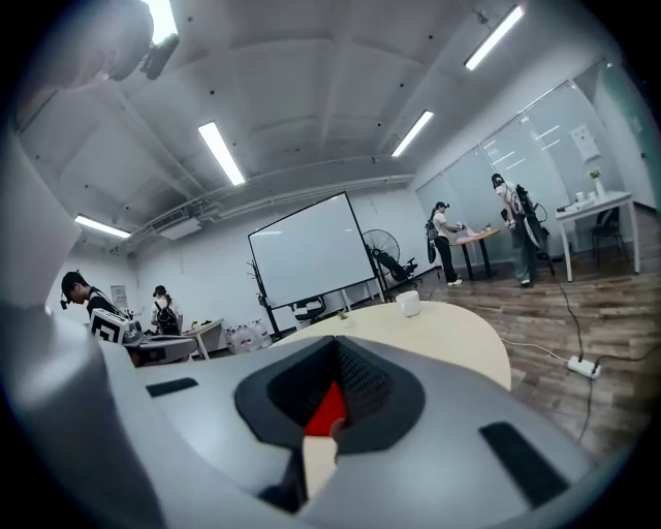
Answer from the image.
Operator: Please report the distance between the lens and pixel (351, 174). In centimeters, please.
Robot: 370.8 cm.
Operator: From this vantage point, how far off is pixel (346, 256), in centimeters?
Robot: 147.0 cm.
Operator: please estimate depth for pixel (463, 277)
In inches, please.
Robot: 103.3 in.
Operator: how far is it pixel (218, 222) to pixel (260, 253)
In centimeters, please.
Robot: 262.9 cm.
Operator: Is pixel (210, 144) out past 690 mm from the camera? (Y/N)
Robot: Y.
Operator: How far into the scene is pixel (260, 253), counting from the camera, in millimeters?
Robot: 1618 mm.
